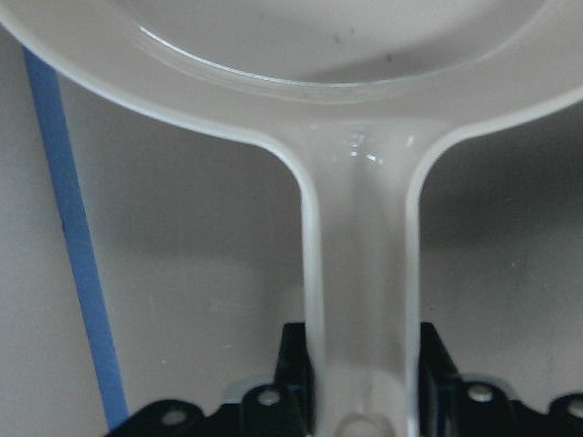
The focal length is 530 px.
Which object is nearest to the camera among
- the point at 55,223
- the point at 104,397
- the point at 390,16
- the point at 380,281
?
the point at 380,281

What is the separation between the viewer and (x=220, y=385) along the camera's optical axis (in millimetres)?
228

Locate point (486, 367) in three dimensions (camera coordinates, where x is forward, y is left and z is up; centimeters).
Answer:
(22.3, -8.4, -6.5)

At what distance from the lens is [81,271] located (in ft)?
0.705

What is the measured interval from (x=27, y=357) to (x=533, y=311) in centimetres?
21.3

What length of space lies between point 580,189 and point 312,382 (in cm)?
13.4

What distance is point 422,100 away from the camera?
179mm

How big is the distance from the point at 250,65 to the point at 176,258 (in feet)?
0.263

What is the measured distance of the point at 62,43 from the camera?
0.149 meters

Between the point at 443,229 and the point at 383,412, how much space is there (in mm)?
84

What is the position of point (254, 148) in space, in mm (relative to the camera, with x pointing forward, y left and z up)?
(200, 14, 27)

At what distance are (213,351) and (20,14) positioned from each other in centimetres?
14.2

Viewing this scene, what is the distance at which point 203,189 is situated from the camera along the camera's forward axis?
0.672 feet

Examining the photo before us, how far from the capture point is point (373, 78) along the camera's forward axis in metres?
0.195

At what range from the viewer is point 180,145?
201 millimetres

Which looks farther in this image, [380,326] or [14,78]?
[14,78]

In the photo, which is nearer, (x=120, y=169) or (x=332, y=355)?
(x=332, y=355)

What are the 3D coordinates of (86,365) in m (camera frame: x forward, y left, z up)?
(0.226, 0.086, -0.062)

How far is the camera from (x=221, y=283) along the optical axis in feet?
0.706

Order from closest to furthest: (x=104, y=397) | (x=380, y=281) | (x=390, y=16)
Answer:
(x=380, y=281) → (x=390, y=16) → (x=104, y=397)

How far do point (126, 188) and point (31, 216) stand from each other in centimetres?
3.9

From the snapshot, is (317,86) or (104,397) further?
(104,397)

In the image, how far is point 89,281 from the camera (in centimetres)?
21.6
